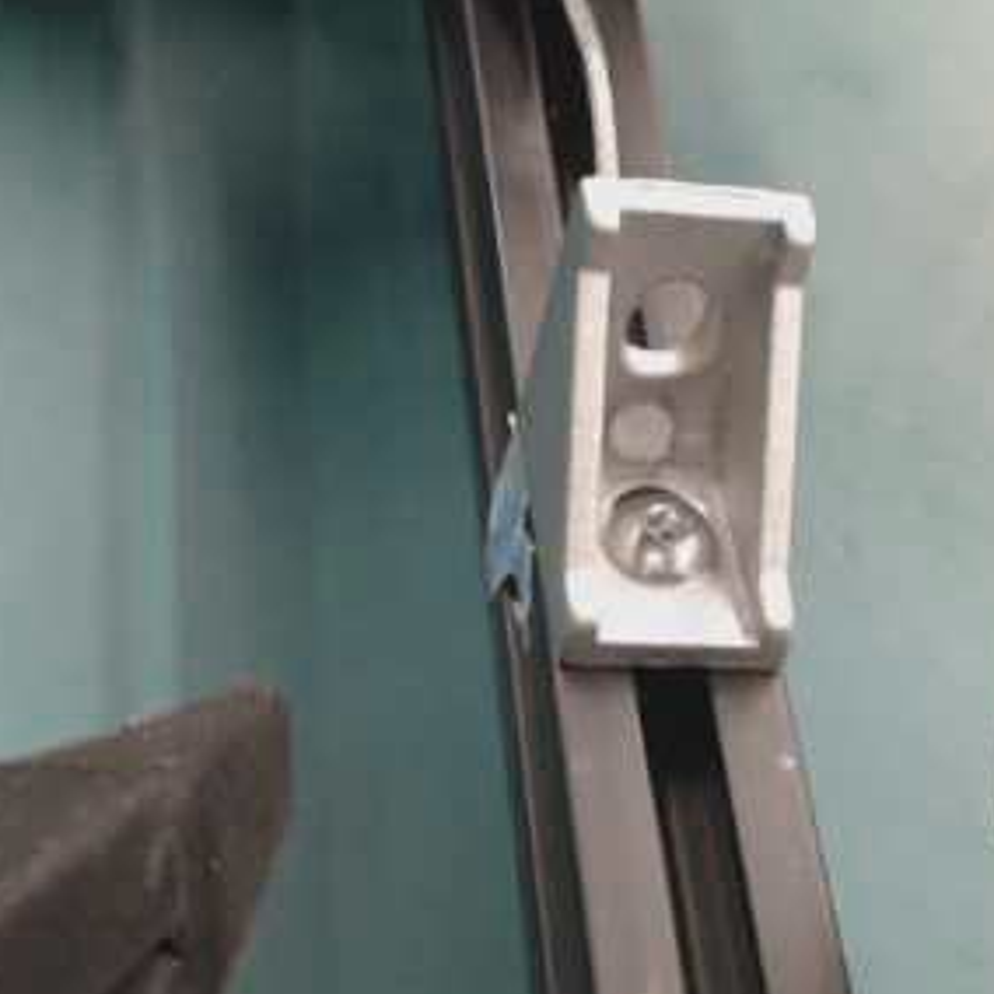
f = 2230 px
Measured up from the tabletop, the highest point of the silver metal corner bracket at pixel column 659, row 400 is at 6.4 centimetres.
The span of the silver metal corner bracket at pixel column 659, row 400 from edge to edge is 2.3 centimetres.
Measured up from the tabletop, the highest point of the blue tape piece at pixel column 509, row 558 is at 3.4 centimetres.
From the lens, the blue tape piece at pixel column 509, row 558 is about 19.6 centimetres away.
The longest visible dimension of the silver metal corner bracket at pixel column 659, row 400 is 3.8 centimetres.
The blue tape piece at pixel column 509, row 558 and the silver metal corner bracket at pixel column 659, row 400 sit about 2.0 centimetres from each other.
